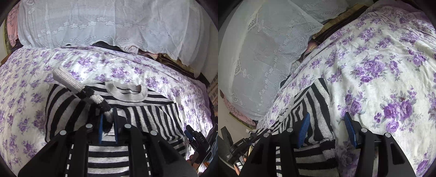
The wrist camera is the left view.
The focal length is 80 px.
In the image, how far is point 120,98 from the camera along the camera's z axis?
0.26 m

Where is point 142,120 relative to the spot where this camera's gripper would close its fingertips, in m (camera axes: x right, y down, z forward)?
(0.092, 0.046, 0.070)

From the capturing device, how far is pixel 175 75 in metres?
0.37

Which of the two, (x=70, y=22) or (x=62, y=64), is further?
(x=70, y=22)

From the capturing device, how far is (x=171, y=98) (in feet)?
1.02

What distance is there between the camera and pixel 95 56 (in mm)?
390

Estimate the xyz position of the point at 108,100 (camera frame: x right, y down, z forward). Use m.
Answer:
(0.002, 0.032, 0.253)

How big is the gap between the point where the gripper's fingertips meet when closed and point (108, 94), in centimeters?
13.6

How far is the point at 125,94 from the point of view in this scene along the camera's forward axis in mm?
275

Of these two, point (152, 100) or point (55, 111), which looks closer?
point (55, 111)

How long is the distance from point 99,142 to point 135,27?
554 mm

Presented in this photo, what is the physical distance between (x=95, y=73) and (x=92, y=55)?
0.12m

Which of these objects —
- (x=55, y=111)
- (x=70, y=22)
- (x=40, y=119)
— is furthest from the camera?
(x=70, y=22)

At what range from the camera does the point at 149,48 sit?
442 mm

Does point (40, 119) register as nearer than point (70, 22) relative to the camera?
Yes

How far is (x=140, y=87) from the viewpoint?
308 mm

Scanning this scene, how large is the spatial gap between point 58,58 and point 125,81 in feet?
1.12

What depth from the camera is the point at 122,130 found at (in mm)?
71

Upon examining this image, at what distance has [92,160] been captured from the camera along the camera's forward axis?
0.13 meters

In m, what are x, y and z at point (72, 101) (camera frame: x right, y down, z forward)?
(-0.060, 0.019, 0.131)

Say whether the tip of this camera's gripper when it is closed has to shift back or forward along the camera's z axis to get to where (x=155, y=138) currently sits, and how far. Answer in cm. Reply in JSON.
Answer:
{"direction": "back", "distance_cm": 7.6}

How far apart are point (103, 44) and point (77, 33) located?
0.627ft

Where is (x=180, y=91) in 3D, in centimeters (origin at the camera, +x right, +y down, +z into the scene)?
(39.2, 1.0, 33.3)

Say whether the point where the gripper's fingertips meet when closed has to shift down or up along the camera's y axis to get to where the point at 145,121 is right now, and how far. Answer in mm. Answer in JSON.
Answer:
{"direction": "down", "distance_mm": 51}

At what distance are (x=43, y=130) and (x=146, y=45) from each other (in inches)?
24.55

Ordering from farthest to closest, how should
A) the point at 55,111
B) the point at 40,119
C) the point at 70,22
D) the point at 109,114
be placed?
1. the point at 70,22
2. the point at 40,119
3. the point at 55,111
4. the point at 109,114

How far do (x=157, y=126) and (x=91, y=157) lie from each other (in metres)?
0.20
